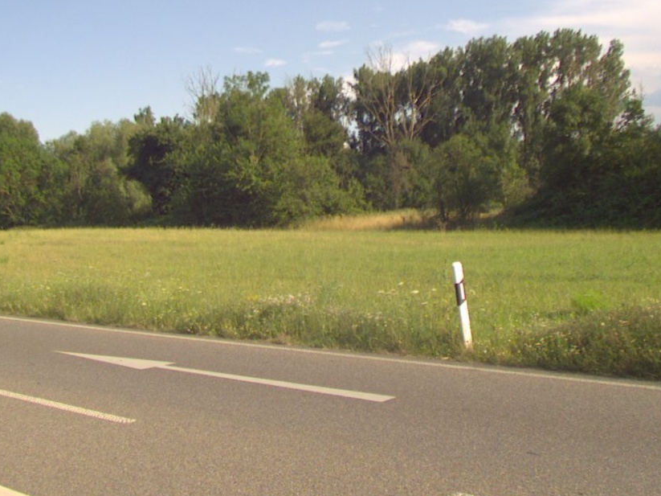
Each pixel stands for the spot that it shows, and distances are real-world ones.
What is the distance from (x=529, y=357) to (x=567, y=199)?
38656 millimetres

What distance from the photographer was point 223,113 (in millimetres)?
75722

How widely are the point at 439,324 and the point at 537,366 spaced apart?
60.4 inches

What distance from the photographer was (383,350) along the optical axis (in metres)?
9.70

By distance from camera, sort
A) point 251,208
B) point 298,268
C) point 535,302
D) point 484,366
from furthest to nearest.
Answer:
point 251,208 > point 298,268 > point 535,302 > point 484,366

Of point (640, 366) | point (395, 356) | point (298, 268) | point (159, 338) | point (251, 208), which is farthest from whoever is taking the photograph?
point (251, 208)

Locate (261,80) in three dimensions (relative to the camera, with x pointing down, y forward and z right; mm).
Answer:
(-13594, 66626, -5898)

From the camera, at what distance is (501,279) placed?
53.1ft

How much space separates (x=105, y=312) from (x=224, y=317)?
2.78 meters

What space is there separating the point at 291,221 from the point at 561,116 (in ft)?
93.7

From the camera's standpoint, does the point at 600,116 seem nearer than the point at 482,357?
No

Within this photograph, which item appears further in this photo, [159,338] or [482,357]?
[159,338]

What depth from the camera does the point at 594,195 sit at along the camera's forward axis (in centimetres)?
4417

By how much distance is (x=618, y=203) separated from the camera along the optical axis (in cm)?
4268

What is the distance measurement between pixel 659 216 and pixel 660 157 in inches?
170

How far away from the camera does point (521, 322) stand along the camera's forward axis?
1089 centimetres

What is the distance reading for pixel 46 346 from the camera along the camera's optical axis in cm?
1053

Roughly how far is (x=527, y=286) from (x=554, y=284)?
472mm

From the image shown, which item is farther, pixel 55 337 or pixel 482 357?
pixel 55 337

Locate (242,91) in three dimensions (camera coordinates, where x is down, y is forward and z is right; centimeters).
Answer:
(-1313, 6840, -774)

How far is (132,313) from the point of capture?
12873 mm

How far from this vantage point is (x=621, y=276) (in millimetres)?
15863

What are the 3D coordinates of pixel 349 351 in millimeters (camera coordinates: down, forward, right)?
(1215, 9795, 212)
